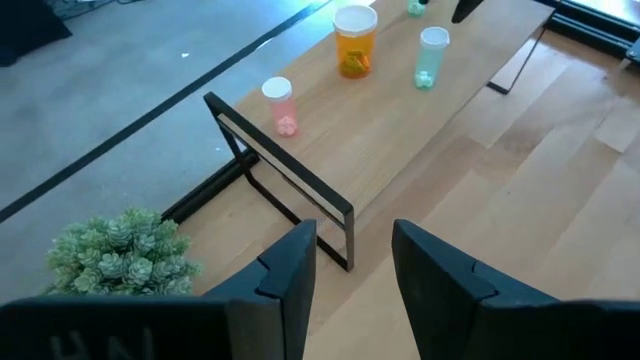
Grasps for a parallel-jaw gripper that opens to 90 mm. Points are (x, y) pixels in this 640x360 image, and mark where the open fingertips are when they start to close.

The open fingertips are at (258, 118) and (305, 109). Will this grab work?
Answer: Yes

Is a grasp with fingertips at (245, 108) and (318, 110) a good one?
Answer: Yes

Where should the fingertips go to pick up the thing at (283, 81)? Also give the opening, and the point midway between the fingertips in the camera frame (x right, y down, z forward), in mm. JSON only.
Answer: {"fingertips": [[257, 114], [304, 104]], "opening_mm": 47, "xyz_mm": [-40, -72, 317]}

